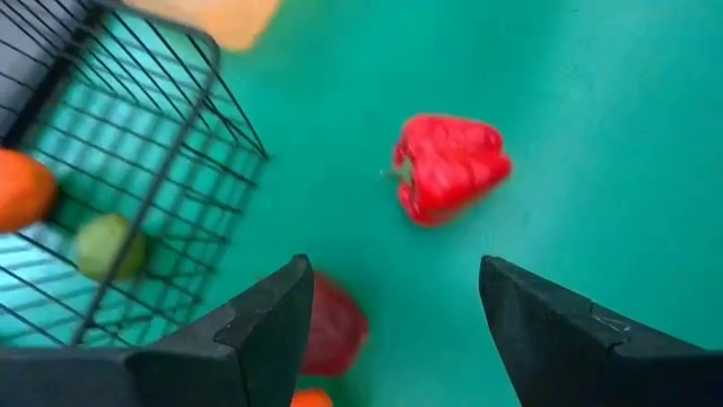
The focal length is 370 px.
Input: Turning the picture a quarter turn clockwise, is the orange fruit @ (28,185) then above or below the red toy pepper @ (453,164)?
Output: above
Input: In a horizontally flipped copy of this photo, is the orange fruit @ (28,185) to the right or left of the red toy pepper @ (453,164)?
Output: right
